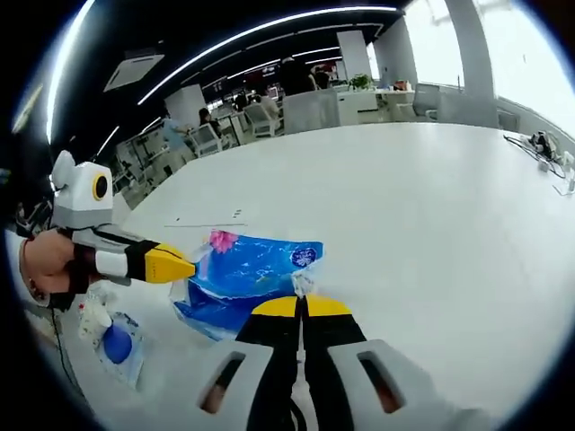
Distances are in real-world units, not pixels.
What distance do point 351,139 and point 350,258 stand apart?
48.0cm

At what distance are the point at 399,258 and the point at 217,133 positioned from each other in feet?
10.268

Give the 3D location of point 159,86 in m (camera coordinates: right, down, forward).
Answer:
(-3.604, -3.213, 3.175)

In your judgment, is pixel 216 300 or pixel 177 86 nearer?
pixel 216 300

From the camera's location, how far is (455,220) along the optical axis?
0.215 metres

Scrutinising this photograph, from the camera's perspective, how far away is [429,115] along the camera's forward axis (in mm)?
1647

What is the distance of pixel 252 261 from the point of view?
0.516 ft

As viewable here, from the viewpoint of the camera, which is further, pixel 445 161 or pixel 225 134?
pixel 225 134

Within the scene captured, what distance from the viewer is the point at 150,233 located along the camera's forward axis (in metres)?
0.413

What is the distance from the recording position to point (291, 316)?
8.4 cm

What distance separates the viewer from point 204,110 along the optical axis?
2.632 meters

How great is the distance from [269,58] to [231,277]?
19.492 feet

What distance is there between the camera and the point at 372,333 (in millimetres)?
142

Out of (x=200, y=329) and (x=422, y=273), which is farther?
(x=422, y=273)

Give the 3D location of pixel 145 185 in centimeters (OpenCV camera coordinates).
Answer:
(-372.2, -58.5, 355.8)

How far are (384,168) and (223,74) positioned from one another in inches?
234.63

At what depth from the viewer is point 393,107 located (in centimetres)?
258.8

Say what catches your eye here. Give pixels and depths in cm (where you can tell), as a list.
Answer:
- small white-and-blue packet [115,346]
- pack [248,269]: 15.2 cm
